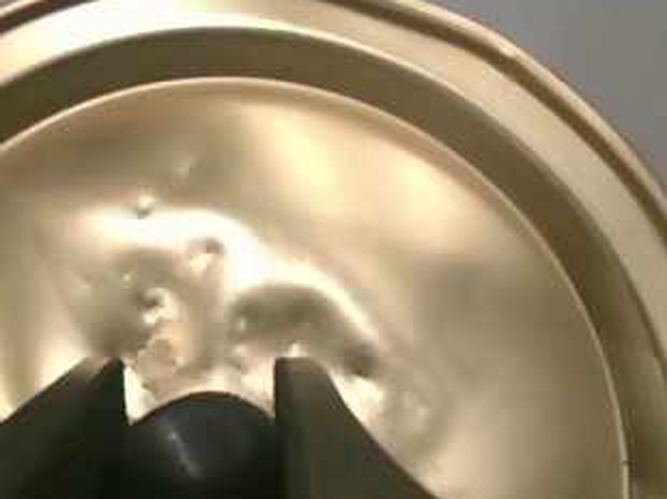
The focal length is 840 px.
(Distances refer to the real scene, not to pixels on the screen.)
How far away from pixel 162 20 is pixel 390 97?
0.042 m

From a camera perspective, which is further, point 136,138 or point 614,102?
point 614,102

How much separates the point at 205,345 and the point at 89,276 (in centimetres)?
2.3

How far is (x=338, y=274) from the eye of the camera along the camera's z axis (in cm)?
14.5

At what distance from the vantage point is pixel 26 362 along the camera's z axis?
0.141 metres

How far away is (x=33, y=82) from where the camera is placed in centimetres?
14.2

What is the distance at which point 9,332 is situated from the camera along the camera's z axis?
5.57 inches

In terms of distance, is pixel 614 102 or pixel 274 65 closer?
pixel 274 65

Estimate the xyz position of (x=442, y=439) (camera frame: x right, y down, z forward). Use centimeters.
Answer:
(1.8, 3.1, 14.1)

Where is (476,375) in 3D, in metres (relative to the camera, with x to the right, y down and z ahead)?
(0.024, 0.021, 0.144)

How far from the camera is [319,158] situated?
0.148 m

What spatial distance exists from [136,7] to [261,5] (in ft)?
0.072

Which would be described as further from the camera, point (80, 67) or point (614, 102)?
point (614, 102)

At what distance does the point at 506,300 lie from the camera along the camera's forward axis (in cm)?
14.6

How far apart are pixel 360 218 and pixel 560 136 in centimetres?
3.6

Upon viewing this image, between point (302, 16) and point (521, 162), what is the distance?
0.045m

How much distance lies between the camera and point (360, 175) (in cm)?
14.8

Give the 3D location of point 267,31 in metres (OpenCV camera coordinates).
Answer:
(-0.011, -0.038, 0.142)

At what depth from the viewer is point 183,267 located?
0.471ft

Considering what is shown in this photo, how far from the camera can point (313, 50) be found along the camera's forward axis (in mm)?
143

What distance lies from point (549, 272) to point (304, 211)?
4.3 cm
